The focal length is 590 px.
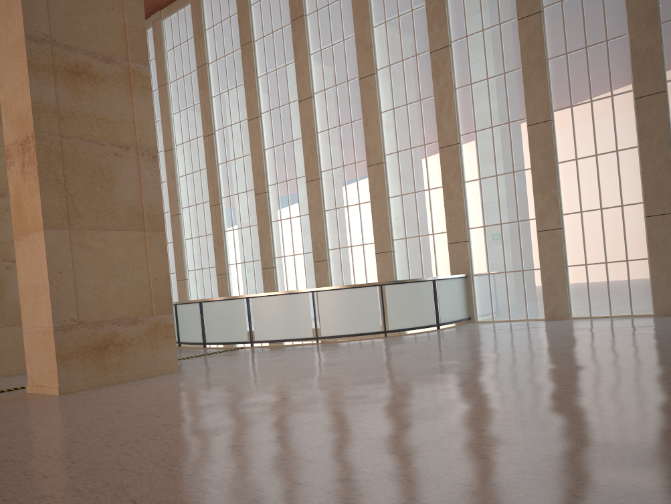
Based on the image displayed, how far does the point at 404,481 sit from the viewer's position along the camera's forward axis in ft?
16.1

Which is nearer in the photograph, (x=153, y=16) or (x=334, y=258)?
(x=334, y=258)

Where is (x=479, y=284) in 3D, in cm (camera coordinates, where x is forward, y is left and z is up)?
(2112, -514, -115)

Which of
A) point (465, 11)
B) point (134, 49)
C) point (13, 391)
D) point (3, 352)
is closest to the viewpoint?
point (13, 391)

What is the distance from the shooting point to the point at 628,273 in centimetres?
1800

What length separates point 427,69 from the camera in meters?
22.4

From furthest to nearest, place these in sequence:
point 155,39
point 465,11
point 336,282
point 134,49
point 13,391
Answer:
point 155,39 > point 336,282 > point 465,11 > point 134,49 > point 13,391

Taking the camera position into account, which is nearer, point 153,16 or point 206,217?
point 206,217

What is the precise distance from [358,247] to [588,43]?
10.9 metres

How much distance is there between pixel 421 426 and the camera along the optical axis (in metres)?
6.78

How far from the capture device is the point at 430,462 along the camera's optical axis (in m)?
5.38

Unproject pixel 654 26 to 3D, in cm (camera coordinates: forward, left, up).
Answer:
(1753, -919, 647)

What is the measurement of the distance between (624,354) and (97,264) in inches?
437

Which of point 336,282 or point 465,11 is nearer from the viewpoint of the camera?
point 465,11

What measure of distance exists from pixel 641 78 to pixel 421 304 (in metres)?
9.28

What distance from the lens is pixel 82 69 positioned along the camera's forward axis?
13.8 m

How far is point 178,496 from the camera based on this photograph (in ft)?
16.6

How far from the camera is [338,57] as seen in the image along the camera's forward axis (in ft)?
82.2

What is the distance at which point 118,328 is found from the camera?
44.5 ft

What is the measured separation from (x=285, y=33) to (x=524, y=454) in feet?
81.3

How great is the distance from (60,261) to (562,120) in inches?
605

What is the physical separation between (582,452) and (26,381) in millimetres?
14786

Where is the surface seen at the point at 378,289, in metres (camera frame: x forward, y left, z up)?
(23.69, -1.74, -1.51)
